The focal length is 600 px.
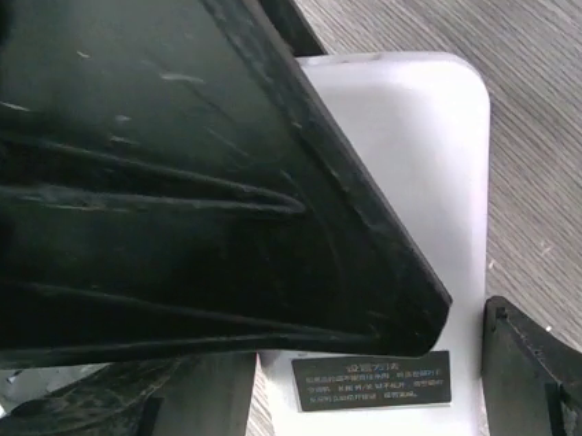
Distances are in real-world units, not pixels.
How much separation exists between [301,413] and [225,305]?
0.209 ft

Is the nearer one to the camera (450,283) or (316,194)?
(316,194)

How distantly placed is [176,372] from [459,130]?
0.212 feet

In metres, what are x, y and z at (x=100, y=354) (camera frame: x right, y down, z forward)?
(-0.026, 0.019, 0.086)

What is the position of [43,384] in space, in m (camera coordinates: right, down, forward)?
(-0.144, 0.099, 0.370)

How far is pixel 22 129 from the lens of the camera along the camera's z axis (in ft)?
0.262

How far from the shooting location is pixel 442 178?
112mm

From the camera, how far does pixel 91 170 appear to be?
81 millimetres

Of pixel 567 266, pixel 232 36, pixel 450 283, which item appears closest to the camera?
pixel 232 36

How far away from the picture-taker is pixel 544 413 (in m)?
0.082

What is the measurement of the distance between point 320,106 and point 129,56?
0.081ft

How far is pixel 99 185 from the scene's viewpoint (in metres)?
0.082

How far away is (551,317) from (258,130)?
18.7 cm

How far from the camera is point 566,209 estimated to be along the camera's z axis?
219 mm

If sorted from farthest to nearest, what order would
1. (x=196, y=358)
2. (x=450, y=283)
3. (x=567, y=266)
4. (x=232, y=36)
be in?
1. (x=567, y=266)
2. (x=450, y=283)
3. (x=196, y=358)
4. (x=232, y=36)

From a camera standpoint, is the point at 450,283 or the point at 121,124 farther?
the point at 450,283

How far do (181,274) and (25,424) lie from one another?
2.9 centimetres

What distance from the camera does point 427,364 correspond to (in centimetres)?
13.3

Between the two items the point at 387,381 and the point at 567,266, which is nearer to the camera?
the point at 387,381

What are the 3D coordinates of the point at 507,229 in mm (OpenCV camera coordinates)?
(88, 5, 231)

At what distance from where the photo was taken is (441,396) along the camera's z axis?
0.449 feet

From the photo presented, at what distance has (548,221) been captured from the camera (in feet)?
0.732

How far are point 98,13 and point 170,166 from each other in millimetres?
20
